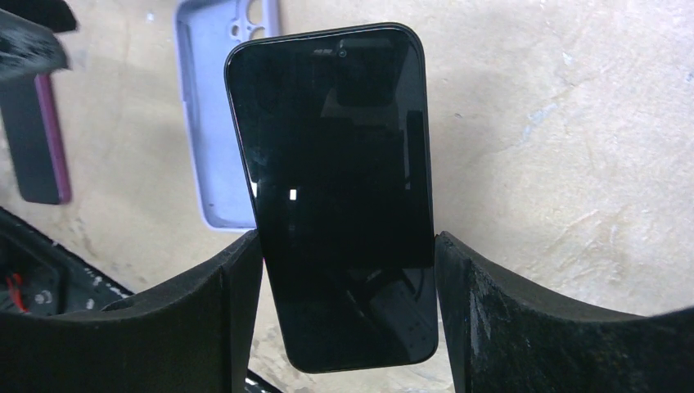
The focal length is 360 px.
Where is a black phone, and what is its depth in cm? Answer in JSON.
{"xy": [326, 88], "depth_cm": 12.6}
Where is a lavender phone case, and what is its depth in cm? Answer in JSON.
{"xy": [213, 24], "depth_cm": 22.5}
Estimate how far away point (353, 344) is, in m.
0.160
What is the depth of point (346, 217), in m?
0.141
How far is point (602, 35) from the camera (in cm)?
15.2
